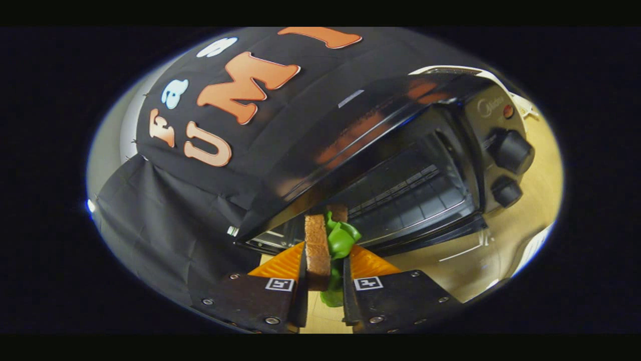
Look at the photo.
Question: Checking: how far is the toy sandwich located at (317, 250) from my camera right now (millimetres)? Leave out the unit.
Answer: 107

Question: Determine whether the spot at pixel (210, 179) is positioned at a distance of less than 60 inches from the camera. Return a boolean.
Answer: true

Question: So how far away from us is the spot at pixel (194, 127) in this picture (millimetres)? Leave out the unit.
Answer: 532

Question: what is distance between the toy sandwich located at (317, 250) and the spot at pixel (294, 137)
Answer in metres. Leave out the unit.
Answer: 0.638

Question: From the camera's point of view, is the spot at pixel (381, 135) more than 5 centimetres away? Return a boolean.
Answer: true

